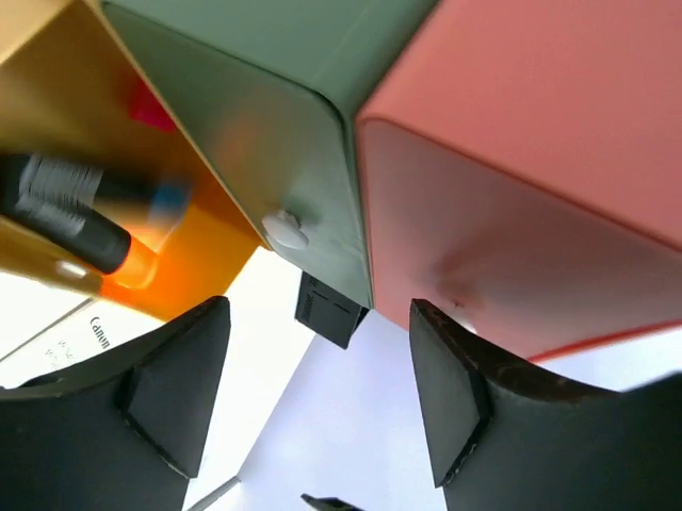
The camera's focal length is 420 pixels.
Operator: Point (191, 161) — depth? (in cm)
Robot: 26.5 cm
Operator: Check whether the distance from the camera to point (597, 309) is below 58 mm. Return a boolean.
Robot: false
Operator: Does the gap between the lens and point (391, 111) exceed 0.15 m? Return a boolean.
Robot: false
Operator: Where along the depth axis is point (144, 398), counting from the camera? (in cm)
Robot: 8.3 cm
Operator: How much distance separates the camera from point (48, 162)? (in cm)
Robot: 17.2 cm
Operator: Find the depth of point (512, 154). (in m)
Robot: 0.070 m
